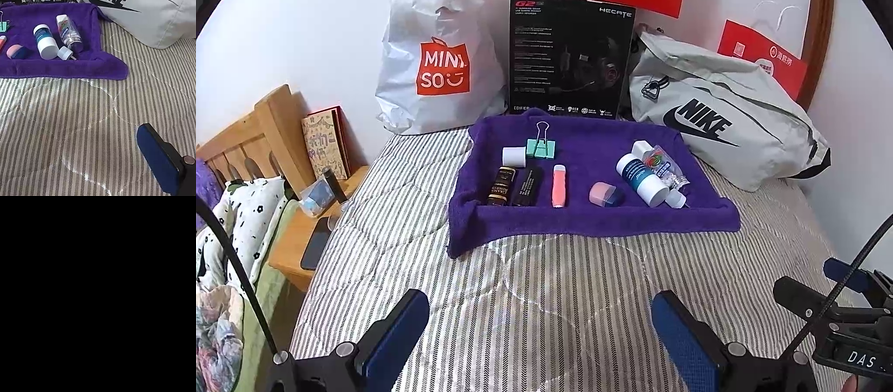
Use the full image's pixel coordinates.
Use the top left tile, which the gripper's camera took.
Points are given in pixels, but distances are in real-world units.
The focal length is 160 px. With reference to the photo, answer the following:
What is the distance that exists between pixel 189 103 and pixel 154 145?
0.23m

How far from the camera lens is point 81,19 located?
1.188 feet

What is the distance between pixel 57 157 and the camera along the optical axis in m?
0.21

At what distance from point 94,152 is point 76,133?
38 millimetres

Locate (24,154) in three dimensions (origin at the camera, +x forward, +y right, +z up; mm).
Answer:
(204, -99, -82)

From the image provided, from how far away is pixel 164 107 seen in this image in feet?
0.88

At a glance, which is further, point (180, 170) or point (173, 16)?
point (173, 16)

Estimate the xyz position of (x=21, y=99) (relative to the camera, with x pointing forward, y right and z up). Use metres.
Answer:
(0.250, -0.124, -0.005)

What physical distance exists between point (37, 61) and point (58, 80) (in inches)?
1.96

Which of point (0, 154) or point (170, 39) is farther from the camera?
point (170, 39)

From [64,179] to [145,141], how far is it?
0.459ft

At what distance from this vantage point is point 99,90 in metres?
0.27

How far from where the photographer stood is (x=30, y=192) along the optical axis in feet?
0.59

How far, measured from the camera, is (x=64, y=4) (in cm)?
35.3

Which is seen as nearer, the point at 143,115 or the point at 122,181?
the point at 122,181

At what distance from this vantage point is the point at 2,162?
0.19m

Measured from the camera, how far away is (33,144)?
0.703 feet
